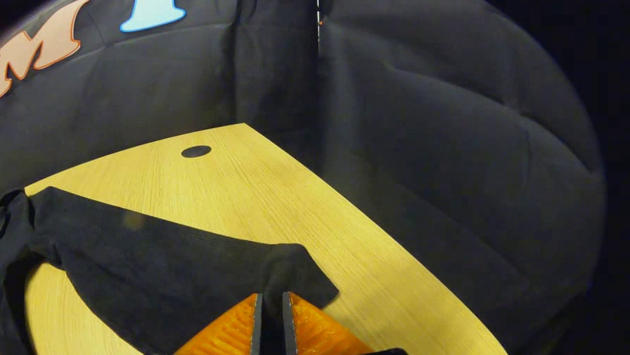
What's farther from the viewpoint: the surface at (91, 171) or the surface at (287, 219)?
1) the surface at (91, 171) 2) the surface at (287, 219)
1) the surface at (91, 171)
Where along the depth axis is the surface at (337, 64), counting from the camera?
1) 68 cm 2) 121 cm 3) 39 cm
1) 68 cm
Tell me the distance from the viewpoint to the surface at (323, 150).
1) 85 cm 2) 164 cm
1) 85 cm
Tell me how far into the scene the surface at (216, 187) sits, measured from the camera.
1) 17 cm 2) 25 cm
2) 25 cm
